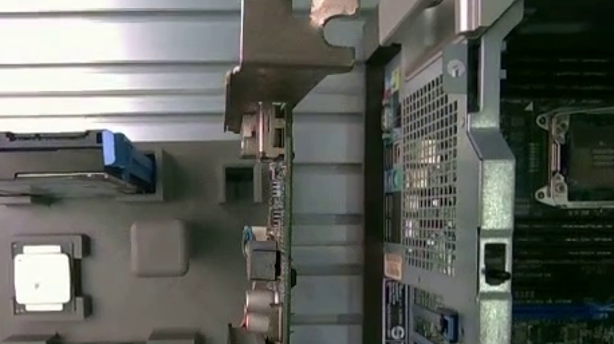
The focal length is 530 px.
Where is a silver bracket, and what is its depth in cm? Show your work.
Pixel: (287, 54)
Edge pixels: (240, 59), (352, 65)
Size in the image = √((352 - 240)² + (65 - 59)²) = 112 px
True size ≈ 2.3 cm
Depth = focal length × true size / size in the image = 530 × 2.3 / 112 = 10.9 cm
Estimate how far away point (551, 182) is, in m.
0.392
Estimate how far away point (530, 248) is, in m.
0.397
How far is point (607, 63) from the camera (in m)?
0.389
